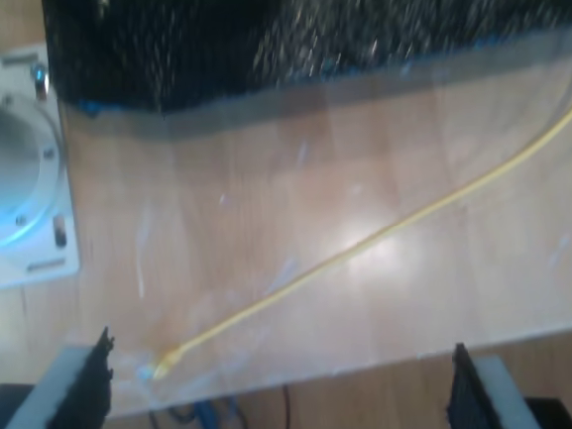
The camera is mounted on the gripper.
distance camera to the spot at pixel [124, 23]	43.7 cm.
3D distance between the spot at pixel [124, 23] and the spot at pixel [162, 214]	14.7 cm.
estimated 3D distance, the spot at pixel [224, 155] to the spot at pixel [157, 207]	6.9 cm.
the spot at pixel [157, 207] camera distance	48.6 cm.
